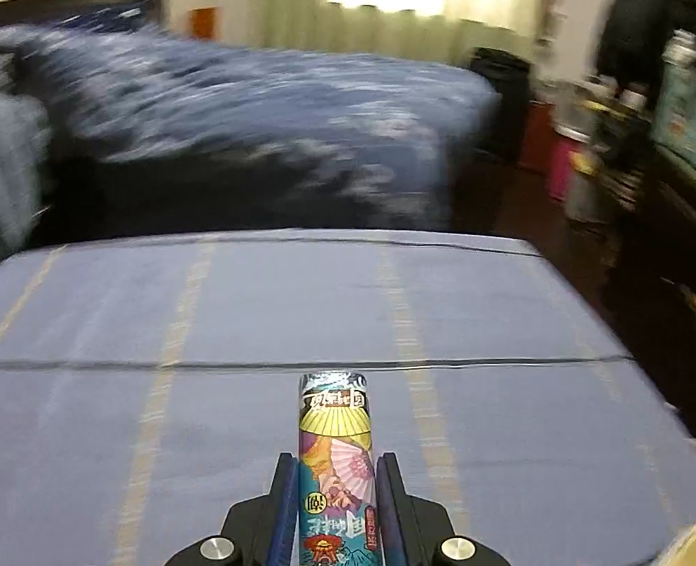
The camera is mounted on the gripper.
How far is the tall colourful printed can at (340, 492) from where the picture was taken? The depth is 0.105 meters.
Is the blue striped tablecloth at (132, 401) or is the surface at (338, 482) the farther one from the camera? The blue striped tablecloth at (132, 401) is more distant.
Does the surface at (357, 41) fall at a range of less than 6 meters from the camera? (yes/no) Yes
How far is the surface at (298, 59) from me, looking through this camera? 1.509 meters, roughly.
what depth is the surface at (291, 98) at Approximately 0.646 meters.
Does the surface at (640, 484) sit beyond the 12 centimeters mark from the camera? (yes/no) Yes
